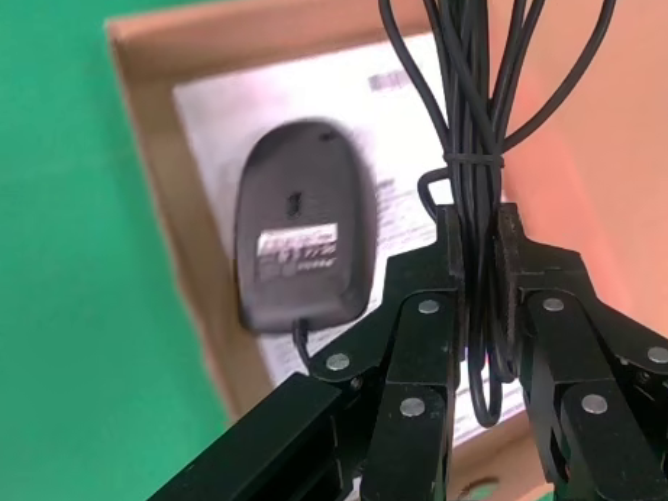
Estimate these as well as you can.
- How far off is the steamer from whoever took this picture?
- No steamer in view, so I can't say.
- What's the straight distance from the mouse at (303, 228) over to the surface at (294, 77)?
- 0.097m
